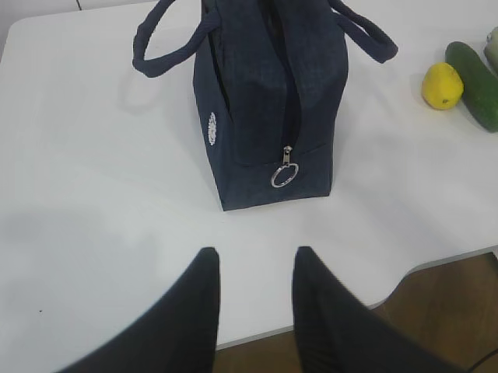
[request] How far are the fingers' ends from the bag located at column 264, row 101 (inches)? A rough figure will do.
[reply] 8 inches
